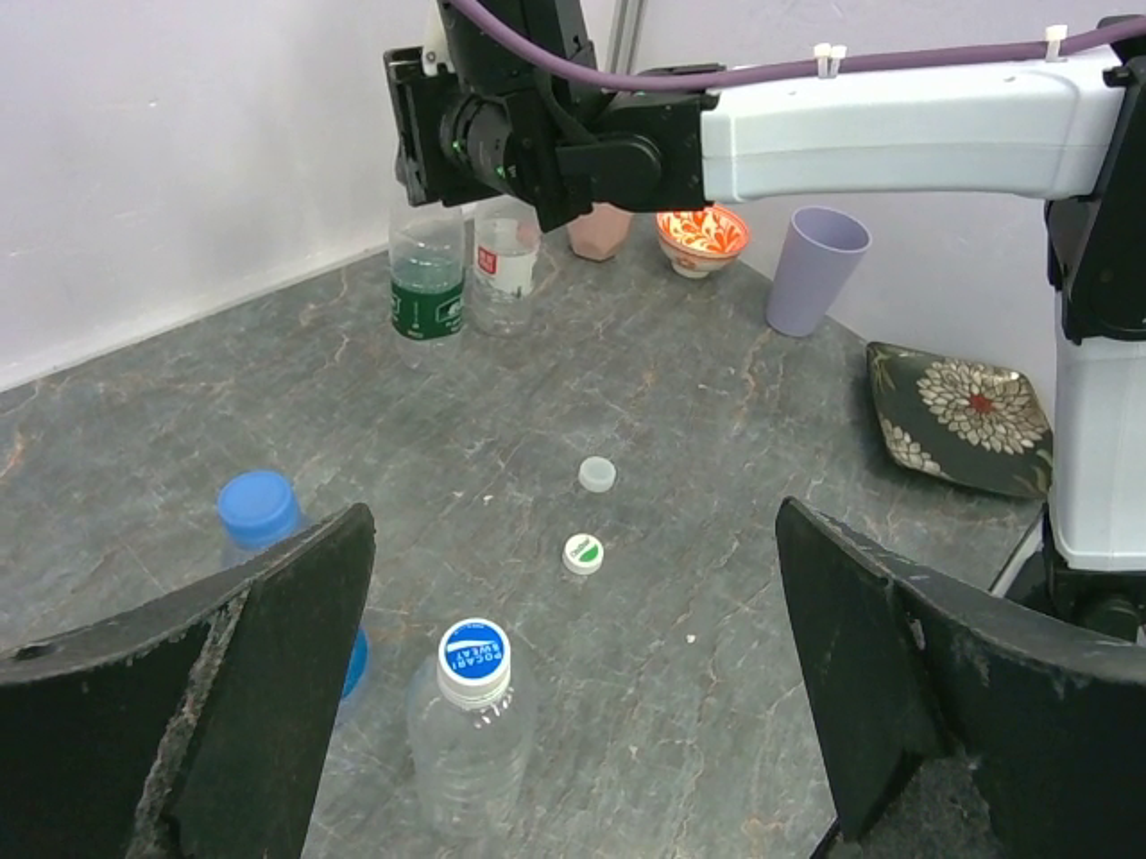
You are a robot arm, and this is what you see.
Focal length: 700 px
nearer of the blue cap at [262, 507] and the dark green label: the blue cap
the white-and-green cap at [582, 555] observed depth: 565 mm
greater camera distance (the plain white cap at [597, 475], the white-and-blue cap at [473, 657]): the plain white cap
required jaw opening for the white-and-blue cap at [473, 657]: 30 mm
